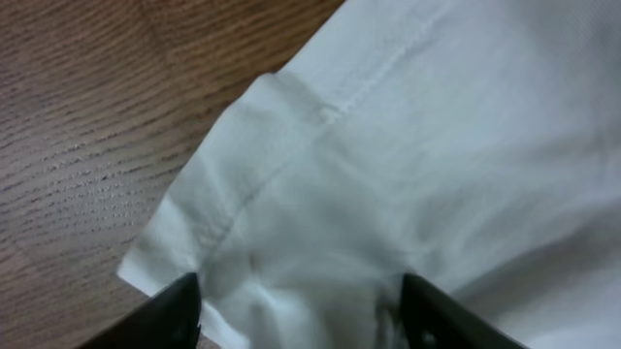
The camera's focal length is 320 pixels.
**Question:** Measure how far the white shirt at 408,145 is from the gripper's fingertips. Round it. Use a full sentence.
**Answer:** From the fingertips, the distance to the white shirt at 408,145 comes to 5 centimetres.

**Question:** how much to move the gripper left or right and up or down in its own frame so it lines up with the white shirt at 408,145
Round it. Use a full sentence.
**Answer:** To center the white shirt at 408,145 on the tool axis, the gripper moves 3 centimetres to the right and 4 centimetres up.

